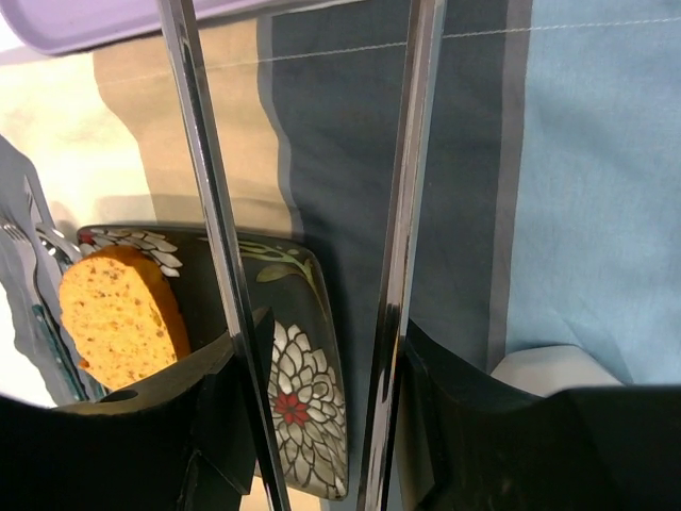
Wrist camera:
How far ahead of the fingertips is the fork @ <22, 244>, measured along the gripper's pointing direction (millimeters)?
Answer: 156 millimeters
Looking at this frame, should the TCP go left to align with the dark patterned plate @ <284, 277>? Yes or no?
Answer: yes
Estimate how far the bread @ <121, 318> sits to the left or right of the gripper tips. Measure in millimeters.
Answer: 141 millimeters to the left
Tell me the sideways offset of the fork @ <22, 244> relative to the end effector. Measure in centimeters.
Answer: 26.5 centimeters to the left
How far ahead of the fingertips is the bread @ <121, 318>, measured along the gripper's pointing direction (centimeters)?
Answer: 6.7 centimeters
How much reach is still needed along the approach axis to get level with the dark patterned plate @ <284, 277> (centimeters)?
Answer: 6.6 centimeters
